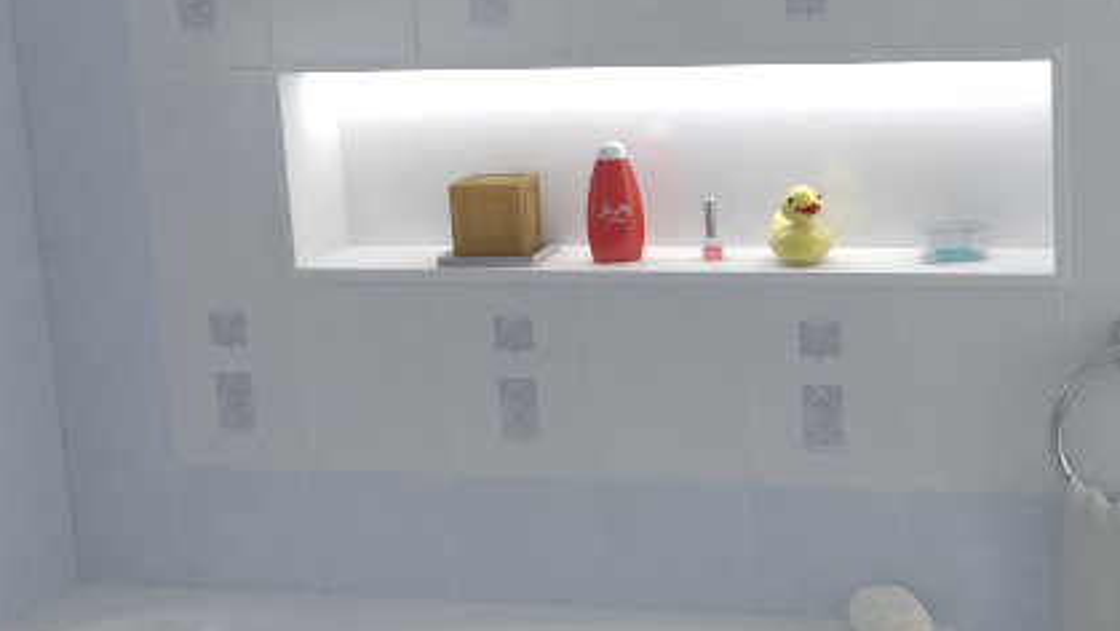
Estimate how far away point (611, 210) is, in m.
3.749
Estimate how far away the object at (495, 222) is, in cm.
385.0
